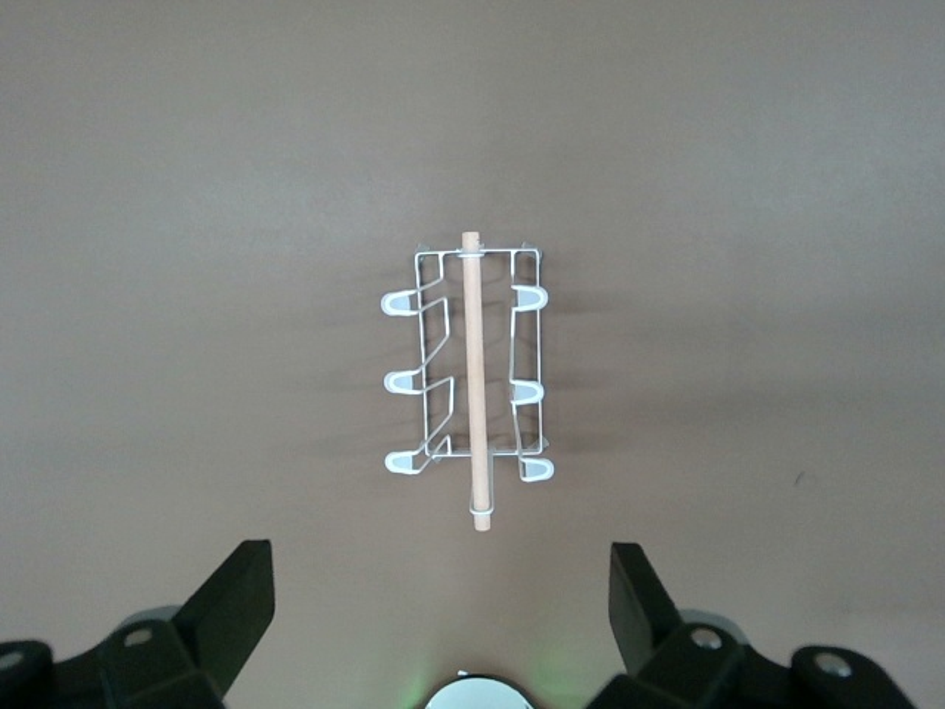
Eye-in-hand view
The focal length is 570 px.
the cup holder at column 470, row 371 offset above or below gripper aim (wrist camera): 1.1 inches up
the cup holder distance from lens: 18.2 inches
